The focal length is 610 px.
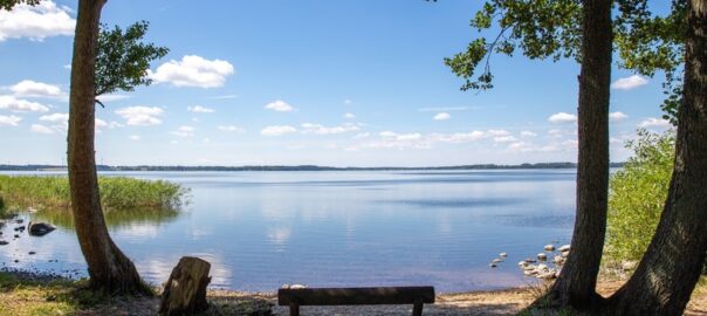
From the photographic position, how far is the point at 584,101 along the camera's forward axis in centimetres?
984

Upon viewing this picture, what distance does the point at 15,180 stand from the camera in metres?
57.1

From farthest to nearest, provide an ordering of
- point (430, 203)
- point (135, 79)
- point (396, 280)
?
point (430, 203), point (396, 280), point (135, 79)

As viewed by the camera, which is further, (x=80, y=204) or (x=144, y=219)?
(x=144, y=219)

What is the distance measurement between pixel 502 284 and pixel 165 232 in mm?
24574

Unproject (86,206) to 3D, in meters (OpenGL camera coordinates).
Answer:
(-5.20, -0.94, -11.79)

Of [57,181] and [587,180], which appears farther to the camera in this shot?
[57,181]

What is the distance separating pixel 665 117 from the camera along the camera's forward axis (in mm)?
10227

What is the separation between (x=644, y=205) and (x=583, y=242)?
35.3ft

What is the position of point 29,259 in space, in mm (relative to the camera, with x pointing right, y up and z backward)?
(-14410, -4508, -26984)

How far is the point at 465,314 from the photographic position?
37.4 feet

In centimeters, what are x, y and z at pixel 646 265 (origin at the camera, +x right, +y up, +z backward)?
(432, -158, -893)

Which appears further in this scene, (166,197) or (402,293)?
(166,197)

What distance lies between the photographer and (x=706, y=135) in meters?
8.28

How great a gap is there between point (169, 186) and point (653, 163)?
44.7 m

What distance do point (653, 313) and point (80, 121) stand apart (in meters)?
10.3

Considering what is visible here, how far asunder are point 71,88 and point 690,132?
1050 cm

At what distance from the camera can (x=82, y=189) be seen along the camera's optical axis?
11.7 m

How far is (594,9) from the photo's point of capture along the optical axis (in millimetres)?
9812

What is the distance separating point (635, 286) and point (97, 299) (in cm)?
971

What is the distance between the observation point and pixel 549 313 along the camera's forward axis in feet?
32.3

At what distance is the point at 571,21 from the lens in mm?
13445

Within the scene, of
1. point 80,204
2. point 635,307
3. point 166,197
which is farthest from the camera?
point 166,197
